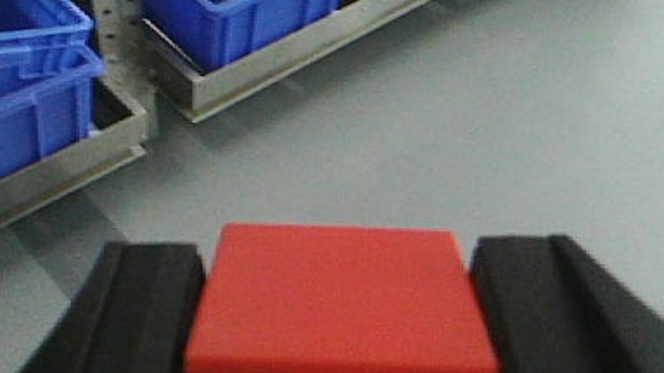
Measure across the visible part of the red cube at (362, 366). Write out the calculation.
True span ~ 3.3 cm
Endpoints: (187, 366), (497, 366)
Span in pixels = 497 - 187 = 310 px
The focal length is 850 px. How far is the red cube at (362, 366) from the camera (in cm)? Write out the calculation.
Depth = focal length * true span / span in pixels = 850 * 3.3 / 310 = 9.0 cm
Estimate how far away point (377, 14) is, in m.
1.792
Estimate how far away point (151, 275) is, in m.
0.106
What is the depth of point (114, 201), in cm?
156.5
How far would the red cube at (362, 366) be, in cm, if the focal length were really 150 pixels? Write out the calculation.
Depth = focal length * true span / span in pixels = 150 * 3.3 / 310 = 1.6 cm
